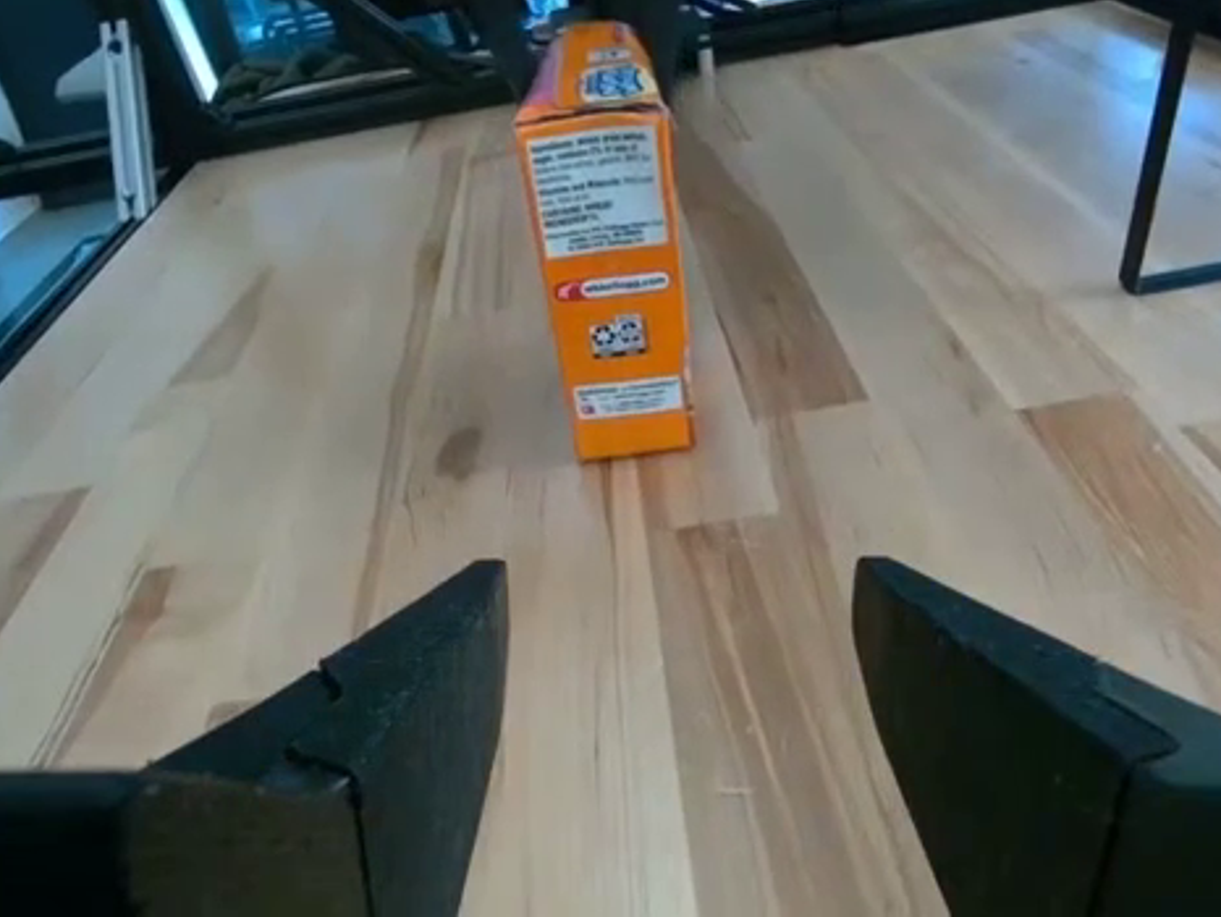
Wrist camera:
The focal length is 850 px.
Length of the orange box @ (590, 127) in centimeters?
14.2
